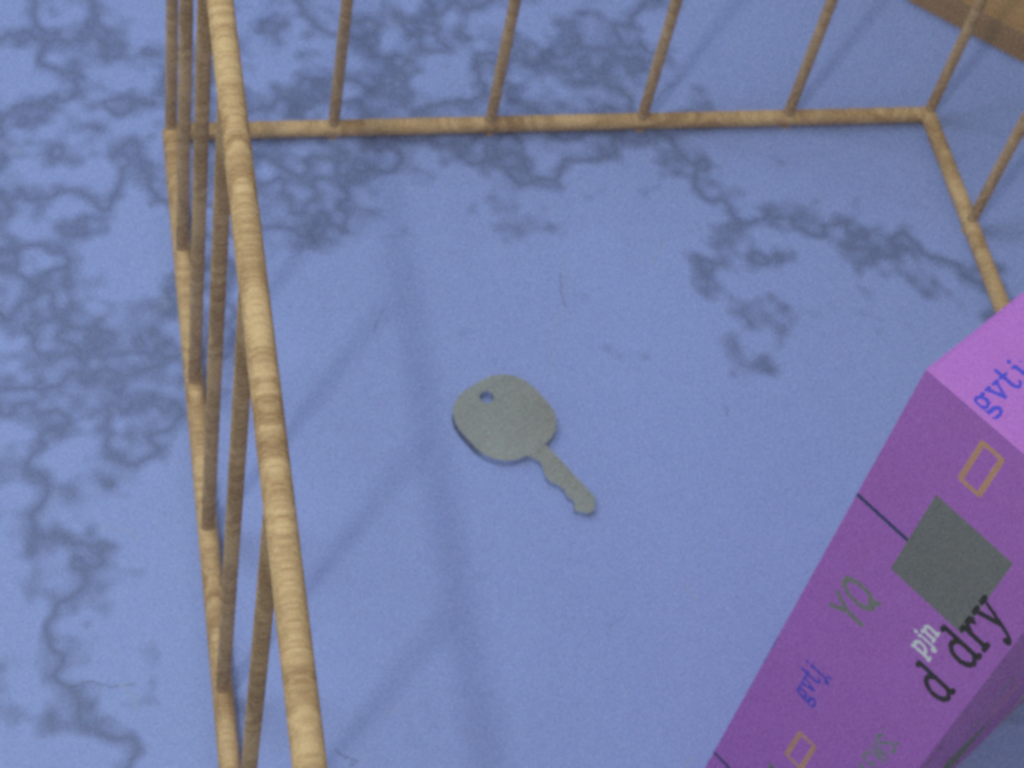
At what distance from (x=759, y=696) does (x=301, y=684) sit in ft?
0.549

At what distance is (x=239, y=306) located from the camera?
34.1 centimetres

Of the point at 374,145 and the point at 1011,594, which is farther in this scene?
the point at 374,145

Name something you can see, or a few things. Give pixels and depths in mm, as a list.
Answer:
- key (516, 433): 525 mm

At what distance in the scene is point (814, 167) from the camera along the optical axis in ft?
1.982

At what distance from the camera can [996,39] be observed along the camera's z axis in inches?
25.39

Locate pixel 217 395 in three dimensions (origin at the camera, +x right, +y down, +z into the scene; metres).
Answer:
(-0.068, 0.003, 0.441)

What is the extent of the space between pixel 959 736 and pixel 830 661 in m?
0.041

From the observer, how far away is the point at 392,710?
0.475m

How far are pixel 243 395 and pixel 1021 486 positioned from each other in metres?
0.143

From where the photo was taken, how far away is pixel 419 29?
61.3 centimetres

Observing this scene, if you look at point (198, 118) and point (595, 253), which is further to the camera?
point (595, 253)

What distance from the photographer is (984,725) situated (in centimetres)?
45.2

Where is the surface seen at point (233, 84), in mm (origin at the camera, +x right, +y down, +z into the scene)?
(-51, -55, 351)

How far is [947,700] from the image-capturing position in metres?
0.374

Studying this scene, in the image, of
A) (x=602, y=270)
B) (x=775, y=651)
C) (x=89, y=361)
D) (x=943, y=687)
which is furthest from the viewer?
(x=602, y=270)

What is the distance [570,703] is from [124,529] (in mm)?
122

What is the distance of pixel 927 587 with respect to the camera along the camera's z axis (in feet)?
1.182
